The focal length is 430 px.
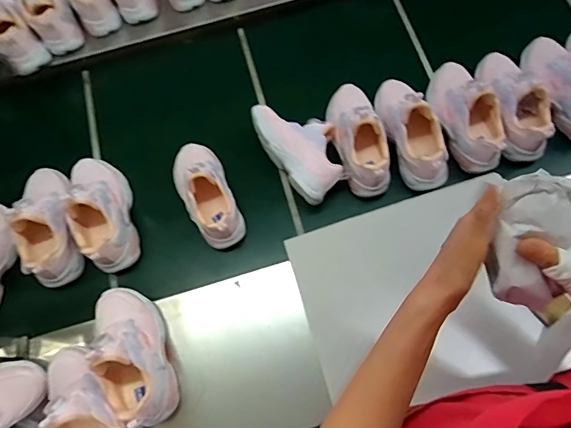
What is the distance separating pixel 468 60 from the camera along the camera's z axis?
1043 mm

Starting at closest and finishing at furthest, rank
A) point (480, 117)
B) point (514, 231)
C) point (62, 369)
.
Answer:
point (514, 231)
point (62, 369)
point (480, 117)

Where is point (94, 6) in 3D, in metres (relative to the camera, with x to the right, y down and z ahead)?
(-0.345, -0.378, 0.810)

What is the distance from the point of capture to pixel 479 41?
0.983 meters

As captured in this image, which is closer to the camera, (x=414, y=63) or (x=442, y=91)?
(x=442, y=91)

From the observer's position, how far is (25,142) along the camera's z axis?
87.2 centimetres

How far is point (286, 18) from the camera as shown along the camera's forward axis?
0.855 m

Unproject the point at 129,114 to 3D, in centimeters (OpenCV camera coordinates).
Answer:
(-30.6, -19.6, 87.5)

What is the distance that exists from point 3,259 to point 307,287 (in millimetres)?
495

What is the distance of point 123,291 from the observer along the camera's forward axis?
64.8 cm

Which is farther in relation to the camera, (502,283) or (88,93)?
(88,93)

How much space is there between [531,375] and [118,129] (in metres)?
0.812

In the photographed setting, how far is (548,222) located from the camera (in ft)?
1.156

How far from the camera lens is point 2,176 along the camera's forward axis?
873 millimetres

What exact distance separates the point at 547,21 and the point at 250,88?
617 mm

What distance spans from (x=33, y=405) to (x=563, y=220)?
690 millimetres

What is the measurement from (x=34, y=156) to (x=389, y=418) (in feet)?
2.722

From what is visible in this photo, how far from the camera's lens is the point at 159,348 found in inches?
24.50

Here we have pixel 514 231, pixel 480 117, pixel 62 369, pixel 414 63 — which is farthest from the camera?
pixel 414 63

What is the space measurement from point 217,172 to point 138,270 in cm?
21.7

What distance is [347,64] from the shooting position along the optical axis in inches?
33.61

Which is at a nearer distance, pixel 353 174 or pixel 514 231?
pixel 514 231

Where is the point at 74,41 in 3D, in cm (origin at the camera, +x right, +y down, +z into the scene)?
(-39.1, -32.1, 83.2)
